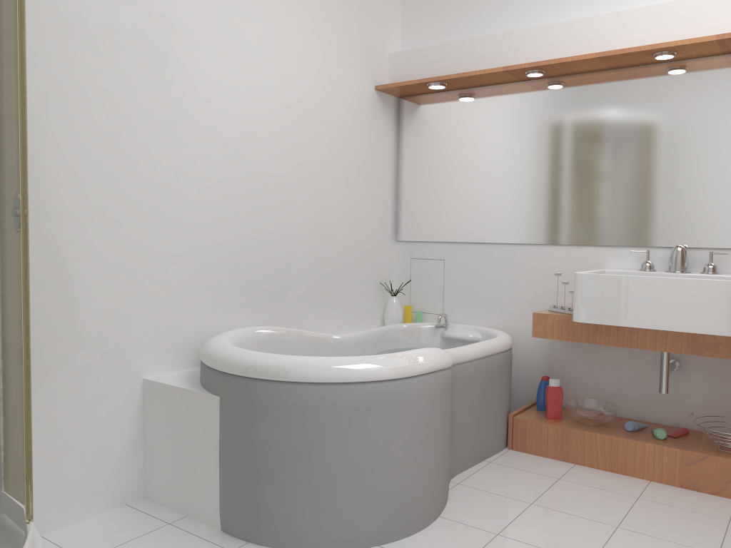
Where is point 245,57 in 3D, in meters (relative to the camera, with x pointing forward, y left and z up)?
(2.88, 0.55, 0.99)

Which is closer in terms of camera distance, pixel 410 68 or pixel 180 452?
pixel 180 452

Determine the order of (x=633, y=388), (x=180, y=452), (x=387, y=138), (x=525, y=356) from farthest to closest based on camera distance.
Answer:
(x=387, y=138) > (x=525, y=356) > (x=633, y=388) > (x=180, y=452)

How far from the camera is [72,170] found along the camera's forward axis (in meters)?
2.25

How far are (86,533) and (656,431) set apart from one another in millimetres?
2416

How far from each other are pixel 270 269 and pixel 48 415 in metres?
1.20

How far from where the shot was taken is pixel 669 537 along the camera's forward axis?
7.52ft

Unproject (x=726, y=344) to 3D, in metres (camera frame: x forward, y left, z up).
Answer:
(2.63, -1.50, -0.29)

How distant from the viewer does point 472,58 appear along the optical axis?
3482mm

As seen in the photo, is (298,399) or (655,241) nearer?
(298,399)

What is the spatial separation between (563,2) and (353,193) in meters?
1.49

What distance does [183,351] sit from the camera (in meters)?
2.68

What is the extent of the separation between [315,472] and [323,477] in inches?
1.2

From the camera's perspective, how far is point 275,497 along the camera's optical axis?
84.6 inches

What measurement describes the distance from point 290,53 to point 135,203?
46.0 inches

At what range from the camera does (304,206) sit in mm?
3258

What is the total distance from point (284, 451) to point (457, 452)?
39.7 inches

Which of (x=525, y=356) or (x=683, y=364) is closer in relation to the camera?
(x=683, y=364)

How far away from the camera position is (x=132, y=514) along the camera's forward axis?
2401mm

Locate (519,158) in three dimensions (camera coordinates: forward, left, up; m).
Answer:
(3.49, -0.85, 0.63)

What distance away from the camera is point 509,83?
3502 mm

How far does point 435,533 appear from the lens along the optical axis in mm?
2294

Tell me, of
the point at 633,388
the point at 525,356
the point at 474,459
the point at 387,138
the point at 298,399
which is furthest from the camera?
the point at 387,138
